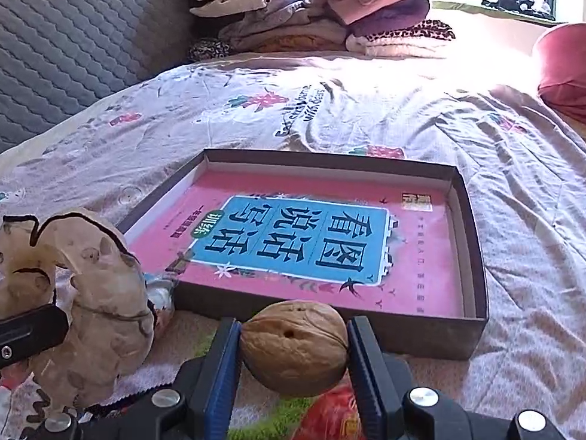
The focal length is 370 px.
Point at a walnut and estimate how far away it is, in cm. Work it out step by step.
Pixel: (294, 345)
Opposite edges: (293, 300), (293, 396)
Size in the image = 396 - 300 = 96 px
Real size: about 2.9 cm
Distance from the camera = focal length * real size / size in the image = 370 * 2.9 / 96 = 11.2 cm
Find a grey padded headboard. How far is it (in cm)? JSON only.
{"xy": [25, 53], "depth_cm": 63.1}
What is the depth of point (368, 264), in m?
0.290
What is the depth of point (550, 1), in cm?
223.5
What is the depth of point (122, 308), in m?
0.133
